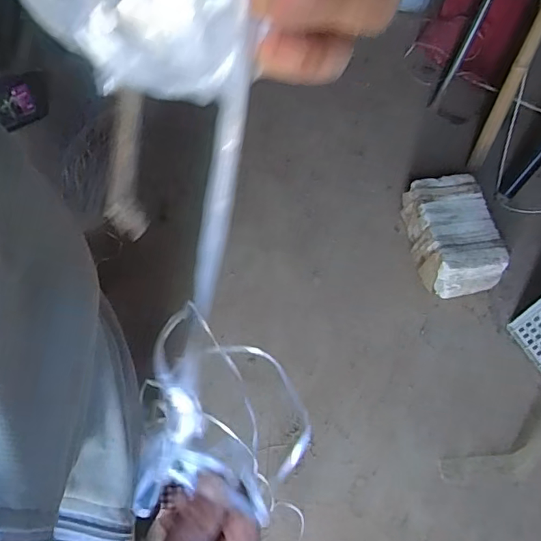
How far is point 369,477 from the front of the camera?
51.12 inches

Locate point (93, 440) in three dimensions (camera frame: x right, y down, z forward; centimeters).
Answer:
(-9.5, 9.2, 25.8)

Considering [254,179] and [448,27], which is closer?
[254,179]

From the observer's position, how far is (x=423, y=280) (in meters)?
1.610

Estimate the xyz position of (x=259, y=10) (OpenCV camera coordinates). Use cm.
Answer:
(-0.3, -7.5, 13.8)

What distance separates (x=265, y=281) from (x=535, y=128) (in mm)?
1219

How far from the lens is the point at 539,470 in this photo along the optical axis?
1301 mm

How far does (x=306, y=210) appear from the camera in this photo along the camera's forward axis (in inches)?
71.09

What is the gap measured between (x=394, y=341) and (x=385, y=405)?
0.218 metres

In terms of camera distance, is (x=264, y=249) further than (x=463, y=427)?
Yes

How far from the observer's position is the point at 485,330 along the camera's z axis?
1552 millimetres

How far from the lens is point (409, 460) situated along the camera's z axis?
1327mm

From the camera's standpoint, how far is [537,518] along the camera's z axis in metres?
1.252

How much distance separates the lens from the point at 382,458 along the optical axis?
1.322 meters

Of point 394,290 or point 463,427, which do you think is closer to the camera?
point 463,427

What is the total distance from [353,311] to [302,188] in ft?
1.754

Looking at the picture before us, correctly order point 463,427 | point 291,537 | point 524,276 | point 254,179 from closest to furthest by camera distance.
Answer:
1. point 291,537
2. point 463,427
3. point 524,276
4. point 254,179

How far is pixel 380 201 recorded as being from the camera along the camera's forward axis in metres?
1.796

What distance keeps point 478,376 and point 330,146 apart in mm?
1002

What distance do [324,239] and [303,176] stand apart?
0.281 meters

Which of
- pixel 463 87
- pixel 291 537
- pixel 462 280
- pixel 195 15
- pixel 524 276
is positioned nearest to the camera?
pixel 195 15

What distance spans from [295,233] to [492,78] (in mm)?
1101

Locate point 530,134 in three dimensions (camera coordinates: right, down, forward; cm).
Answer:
(101.4, -53.2, 187.3)
